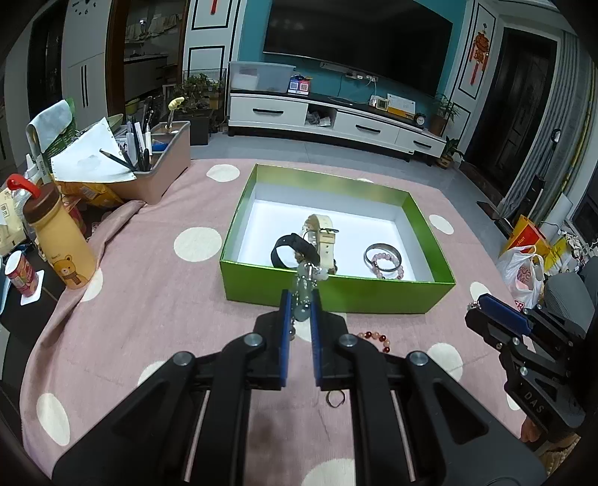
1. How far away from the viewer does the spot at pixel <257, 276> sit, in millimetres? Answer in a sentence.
From where the picture was taken, the spot at pixel <257, 276> is about 220 mm away.
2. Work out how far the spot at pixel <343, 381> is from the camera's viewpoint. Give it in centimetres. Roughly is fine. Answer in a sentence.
The distance from the camera to the spot at pixel <343, 381> is 7 cm.
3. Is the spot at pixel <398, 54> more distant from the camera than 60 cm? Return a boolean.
True
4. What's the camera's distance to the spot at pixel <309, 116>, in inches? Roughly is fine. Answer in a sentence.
The camera is separated from the spot at pixel <309, 116> by 67 in.
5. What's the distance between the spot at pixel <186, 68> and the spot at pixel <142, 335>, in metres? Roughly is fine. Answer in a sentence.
The actual distance between the spot at pixel <186, 68> and the spot at pixel <142, 335> is close to 2.14 m.
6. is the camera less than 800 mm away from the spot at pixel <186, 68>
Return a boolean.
False
